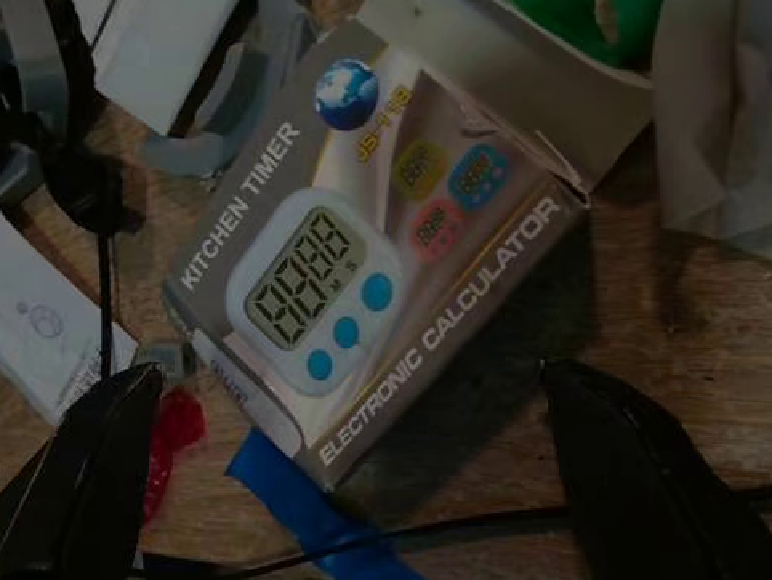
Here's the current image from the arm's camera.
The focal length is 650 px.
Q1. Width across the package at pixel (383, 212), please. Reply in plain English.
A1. 7.5cm

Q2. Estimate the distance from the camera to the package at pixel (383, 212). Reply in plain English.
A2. Approximately 12.3cm.

